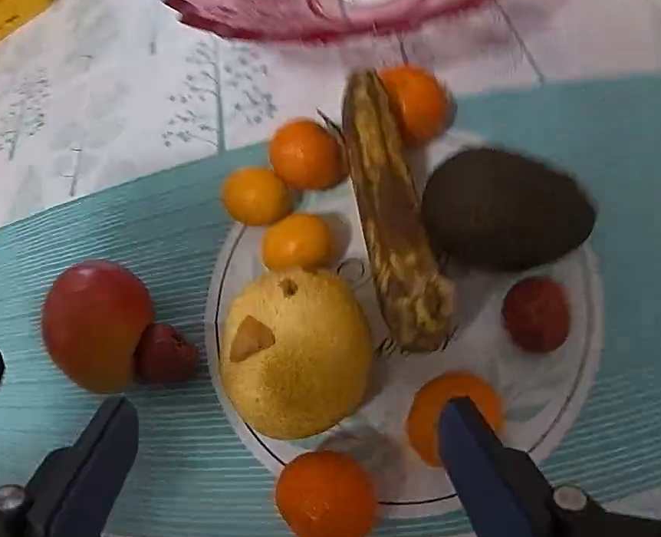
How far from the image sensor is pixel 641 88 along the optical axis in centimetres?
23.3

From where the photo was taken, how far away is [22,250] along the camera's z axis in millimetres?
308

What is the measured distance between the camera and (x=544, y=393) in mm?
195

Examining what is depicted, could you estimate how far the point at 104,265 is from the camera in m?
0.22

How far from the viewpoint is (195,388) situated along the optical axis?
235mm

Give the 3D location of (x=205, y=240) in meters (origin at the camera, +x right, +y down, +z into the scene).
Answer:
(-0.073, -0.016, 0.266)

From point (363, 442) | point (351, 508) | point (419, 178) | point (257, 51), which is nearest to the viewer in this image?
point (351, 508)

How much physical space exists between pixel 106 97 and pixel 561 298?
36.6cm

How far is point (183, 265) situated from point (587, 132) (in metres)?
0.25

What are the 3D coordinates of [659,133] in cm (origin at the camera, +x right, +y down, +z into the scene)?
(19.9, -8.0, 22.1)

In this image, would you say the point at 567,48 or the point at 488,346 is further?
the point at 567,48

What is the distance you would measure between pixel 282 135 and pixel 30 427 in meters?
0.25

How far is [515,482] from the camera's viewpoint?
8.0 centimetres

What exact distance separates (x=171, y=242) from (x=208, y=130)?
0.272ft

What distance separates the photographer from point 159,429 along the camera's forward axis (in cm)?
23.2

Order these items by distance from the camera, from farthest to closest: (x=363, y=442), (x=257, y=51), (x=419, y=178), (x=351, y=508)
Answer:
1. (x=257, y=51)
2. (x=419, y=178)
3. (x=363, y=442)
4. (x=351, y=508)

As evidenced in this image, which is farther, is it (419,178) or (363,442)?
(419,178)

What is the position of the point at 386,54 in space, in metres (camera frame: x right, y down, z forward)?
(0.039, -0.140, 0.285)

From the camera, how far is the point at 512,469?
0.08 metres

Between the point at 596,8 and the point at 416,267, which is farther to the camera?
the point at 596,8

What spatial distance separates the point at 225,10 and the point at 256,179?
13.9cm

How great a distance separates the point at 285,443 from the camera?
21.5 centimetres

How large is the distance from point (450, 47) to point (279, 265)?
183mm
